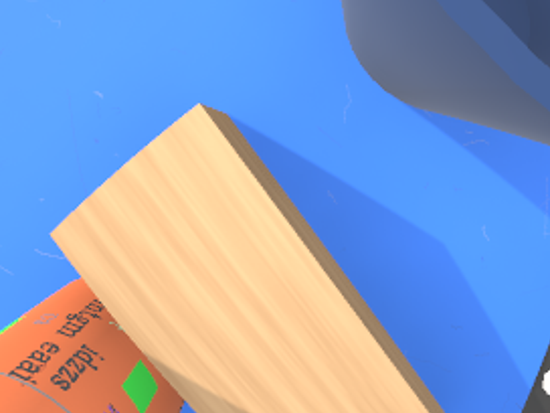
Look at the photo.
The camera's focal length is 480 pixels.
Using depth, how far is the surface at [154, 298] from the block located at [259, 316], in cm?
Roughly 2.4 centimetres.
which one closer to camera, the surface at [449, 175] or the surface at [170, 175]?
The surface at [170, 175] is closer.
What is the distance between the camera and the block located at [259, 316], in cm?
The depth is 10.3 centimetres.
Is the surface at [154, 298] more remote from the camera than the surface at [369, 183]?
no
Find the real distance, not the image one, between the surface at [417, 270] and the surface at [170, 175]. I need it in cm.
Roughly 7.9 centimetres.
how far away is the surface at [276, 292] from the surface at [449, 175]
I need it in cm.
Roughly 6.6 centimetres.
